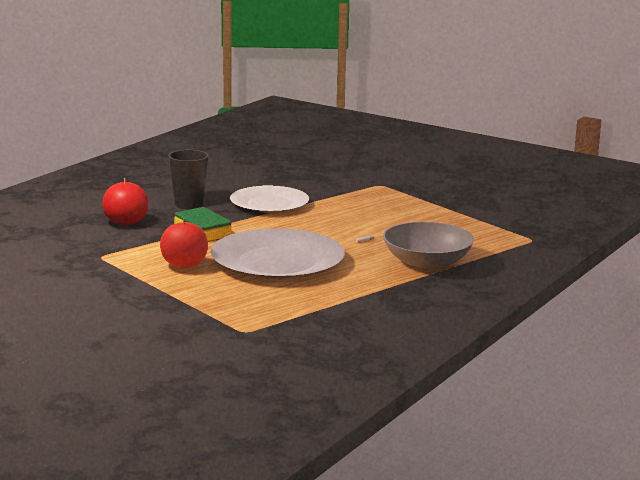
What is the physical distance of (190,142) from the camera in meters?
2.993

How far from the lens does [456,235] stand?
2391mm

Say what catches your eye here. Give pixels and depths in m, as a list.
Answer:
- bowl [428,240]: 2.407 m

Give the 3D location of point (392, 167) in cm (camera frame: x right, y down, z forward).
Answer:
(14.8, -14.8, 285.6)

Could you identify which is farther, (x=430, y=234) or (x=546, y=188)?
(x=546, y=188)

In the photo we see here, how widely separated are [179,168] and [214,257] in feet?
1.009

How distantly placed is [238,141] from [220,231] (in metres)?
0.608

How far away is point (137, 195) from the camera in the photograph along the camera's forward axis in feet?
8.083

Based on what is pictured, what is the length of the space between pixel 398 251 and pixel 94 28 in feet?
9.461

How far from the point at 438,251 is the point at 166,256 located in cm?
46.5

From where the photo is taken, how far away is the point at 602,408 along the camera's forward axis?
145.53 inches

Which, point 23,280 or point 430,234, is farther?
point 430,234

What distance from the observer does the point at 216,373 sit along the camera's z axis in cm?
193.8

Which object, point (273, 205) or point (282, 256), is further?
point (273, 205)

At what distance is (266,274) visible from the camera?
2240 millimetres

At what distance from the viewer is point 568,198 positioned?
8.832 ft

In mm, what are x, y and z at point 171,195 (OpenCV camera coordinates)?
(-281, -84, 2658)

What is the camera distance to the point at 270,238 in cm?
241.5
